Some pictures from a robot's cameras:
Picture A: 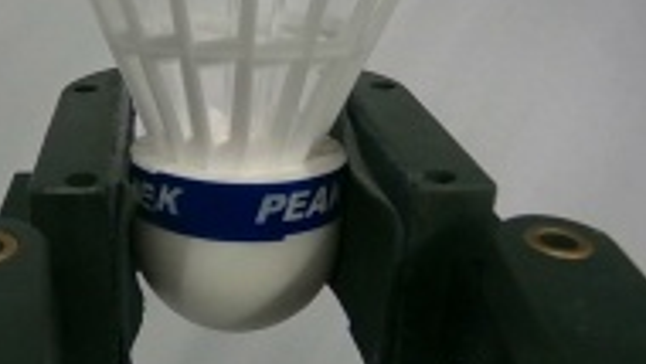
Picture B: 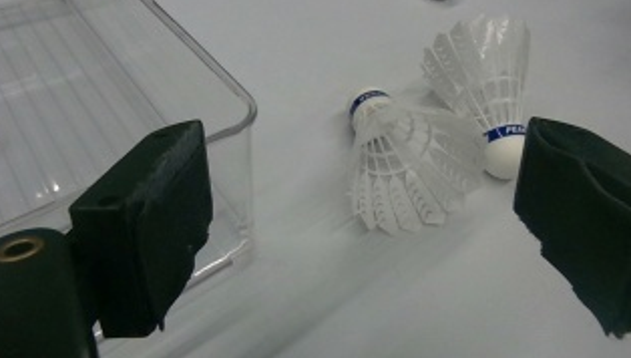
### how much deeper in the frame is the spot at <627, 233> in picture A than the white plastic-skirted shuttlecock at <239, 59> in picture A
133 millimeters

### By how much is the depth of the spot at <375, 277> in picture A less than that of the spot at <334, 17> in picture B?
236 millimeters

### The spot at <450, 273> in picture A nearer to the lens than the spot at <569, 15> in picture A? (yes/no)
yes

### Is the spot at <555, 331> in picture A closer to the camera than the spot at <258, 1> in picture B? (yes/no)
yes

